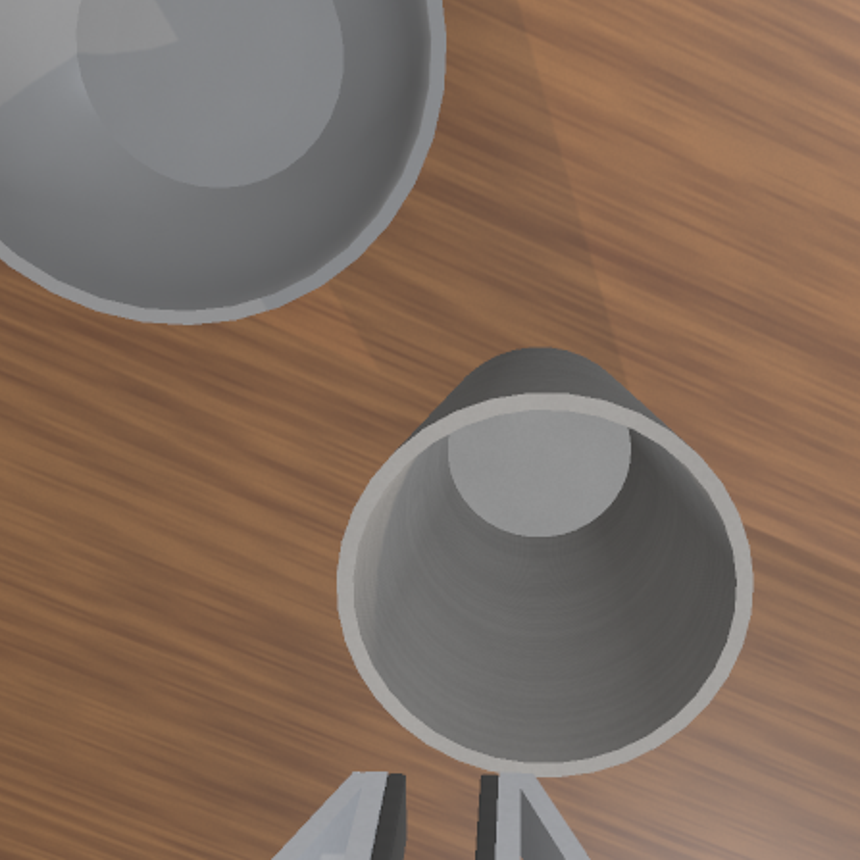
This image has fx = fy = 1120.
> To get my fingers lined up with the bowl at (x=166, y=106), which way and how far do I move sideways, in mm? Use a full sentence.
The left/right displacement of the bowl at (x=166, y=106) relative to the tool tip is 74 mm left.
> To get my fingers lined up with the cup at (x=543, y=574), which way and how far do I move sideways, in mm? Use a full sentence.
The left/right displacement of the cup at (x=543, y=574) relative to the tool tip is 15 mm right.
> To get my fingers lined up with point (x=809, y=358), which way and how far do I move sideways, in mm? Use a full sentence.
The left/right displacement of point (x=809, y=358) relative to the tool tip is 81 mm right.
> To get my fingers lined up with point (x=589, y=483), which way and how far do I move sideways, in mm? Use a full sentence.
The left/right displacement of point (x=589, y=483) relative to the tool tip is 27 mm right.
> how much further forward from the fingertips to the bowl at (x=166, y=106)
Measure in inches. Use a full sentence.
The approach-axis offset between the TCP and the bowl at (x=166, y=106) is 5.7 in.
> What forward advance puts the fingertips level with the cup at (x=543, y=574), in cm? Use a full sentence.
Along the gripper's pointing direction, the cup at (x=543, y=574) lies ahead of the fingertips by 12.5 cm.
